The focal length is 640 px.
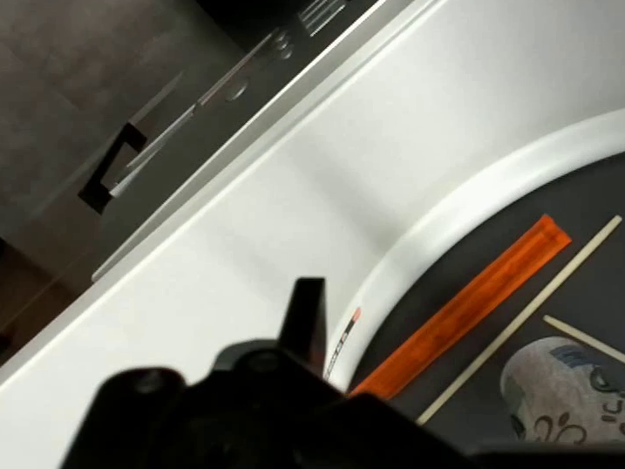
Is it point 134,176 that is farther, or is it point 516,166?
point 134,176

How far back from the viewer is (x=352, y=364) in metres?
0.37

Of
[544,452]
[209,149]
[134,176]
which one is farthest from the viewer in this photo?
[134,176]

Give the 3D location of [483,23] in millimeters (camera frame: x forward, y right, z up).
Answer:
(314, 86, 106)

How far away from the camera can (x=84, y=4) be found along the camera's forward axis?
1.13m

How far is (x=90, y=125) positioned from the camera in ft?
4.05

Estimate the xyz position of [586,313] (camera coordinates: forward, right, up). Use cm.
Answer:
(37.2, 16.5, -4.8)

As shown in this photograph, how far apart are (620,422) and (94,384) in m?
0.30

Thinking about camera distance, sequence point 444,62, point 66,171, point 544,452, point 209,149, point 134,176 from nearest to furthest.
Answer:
1. point 544,452
2. point 444,62
3. point 209,149
4. point 134,176
5. point 66,171

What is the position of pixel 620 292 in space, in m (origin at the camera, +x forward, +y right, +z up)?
(0.367, 0.184, -0.035)

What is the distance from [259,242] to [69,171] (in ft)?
3.32

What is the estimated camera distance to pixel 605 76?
324 millimetres

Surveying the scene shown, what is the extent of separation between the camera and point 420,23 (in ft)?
1.03

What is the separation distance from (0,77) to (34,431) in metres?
0.94

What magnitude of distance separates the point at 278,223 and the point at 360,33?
112 mm

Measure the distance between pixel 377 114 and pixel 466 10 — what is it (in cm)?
6.8

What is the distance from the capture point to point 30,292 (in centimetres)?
126.5

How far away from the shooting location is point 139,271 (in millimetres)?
371

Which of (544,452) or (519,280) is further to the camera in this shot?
(519,280)

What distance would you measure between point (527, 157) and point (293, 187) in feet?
0.42

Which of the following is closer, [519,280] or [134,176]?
[519,280]

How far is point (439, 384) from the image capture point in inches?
15.20

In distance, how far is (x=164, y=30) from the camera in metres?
1.16
